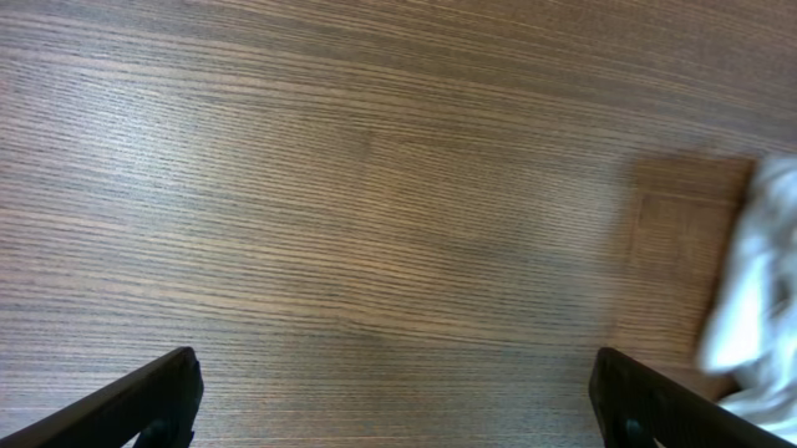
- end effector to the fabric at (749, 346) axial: 12.8 cm
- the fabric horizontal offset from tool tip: right: 22.7 cm
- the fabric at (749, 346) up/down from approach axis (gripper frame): down: 11.3 cm
